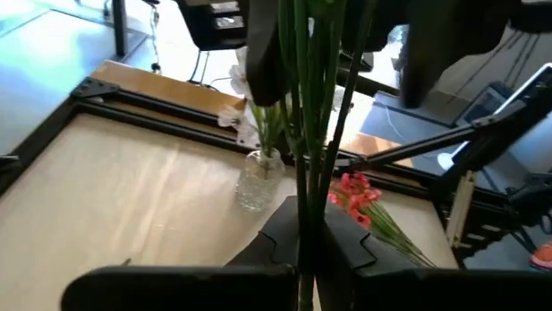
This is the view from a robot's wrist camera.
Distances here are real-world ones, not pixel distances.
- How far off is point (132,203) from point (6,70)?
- 1.958 metres
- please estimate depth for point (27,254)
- 0.335 metres
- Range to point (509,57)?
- 2.936 metres
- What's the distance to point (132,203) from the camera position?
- 0.419 metres
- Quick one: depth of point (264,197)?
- 0.461 metres
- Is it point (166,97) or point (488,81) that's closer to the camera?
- Point (166,97)
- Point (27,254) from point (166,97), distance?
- 0.353 metres
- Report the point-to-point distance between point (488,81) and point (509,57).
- 0.277 metres
